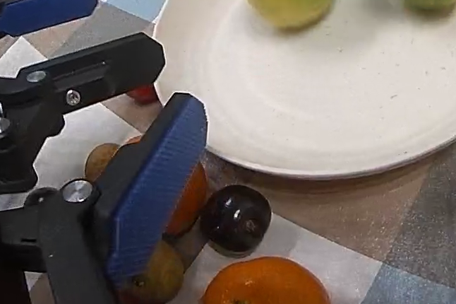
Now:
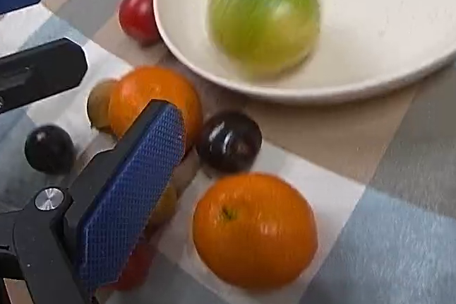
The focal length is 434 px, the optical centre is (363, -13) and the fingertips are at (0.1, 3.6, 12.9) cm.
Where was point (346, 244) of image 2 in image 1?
out of view
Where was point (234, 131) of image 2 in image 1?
[240, 209]
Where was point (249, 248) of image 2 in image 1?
out of view
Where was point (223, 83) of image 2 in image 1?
[227, 156]
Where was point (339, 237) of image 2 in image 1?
out of view
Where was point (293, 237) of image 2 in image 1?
out of view
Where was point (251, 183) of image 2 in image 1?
[261, 269]
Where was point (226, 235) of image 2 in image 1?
out of view
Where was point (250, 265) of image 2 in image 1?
out of view
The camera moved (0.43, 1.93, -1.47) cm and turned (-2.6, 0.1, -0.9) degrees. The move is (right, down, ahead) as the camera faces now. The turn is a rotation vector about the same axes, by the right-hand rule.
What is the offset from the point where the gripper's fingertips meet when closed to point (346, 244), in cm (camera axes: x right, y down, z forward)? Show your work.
Same point in image 1: out of view, so can't triangulate
Depth ≈ 14.4 cm
Right of the camera ≈ -0.6 cm
Down from the camera ≈ 9.7 cm
Offset = (right, down, depth) - fingertips = (-0.6, 9.7, 14.4) - (0.1, 3.6, 12.9) = (-0.7, 6.1, 1.5) cm
Between the fingers? no
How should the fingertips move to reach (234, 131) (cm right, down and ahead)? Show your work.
Same point in image 1: (240, 209)
Lens distortion: too large to triangulate
Depth ≈ 16.6 cm
Right of the camera ≈ -5.3 cm
Down from the camera ≈ 5.9 cm
Offset = (right, down, depth) - fingertips = (-5.3, 5.9, 16.6) - (0.1, 3.6, 12.9) = (-5.4, 2.3, 3.7) cm
Between the fingers? no
